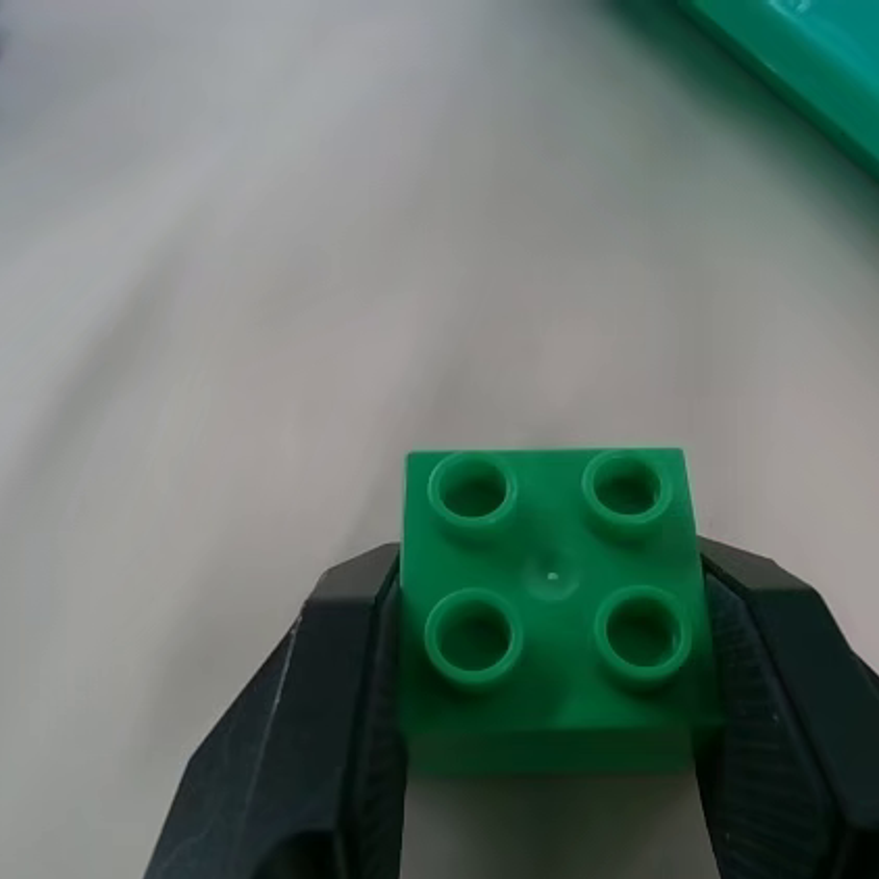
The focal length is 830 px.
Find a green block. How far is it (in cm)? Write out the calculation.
Pixel: (557, 636)
Endpoints: (403, 614), (705, 609)
Size in the image = sqrt((705 - 403)^2 + (614 - 609)^2) = 302 px
Actual size ≈ 2.9 cm
Distance = focal length * actual size / size in the image = 830 * 2.9 / 302 = 8.0 cm
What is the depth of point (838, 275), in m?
0.132
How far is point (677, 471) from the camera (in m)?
0.086
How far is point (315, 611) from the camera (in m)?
0.074
